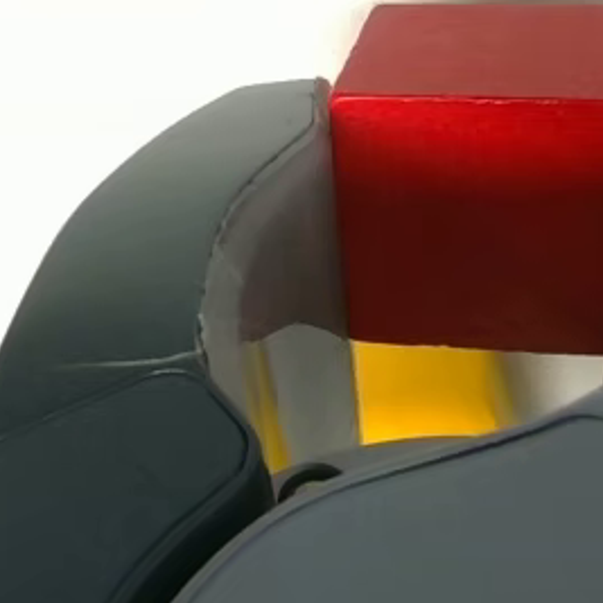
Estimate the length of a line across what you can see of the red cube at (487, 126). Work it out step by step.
Actual size ≈ 5.4 cm
Endpoints: (487, 5), (487, 348)
Apparent size = 348 - 5 = 343 px
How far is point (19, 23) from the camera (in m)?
0.233
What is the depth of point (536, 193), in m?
0.116
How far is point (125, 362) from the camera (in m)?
0.080
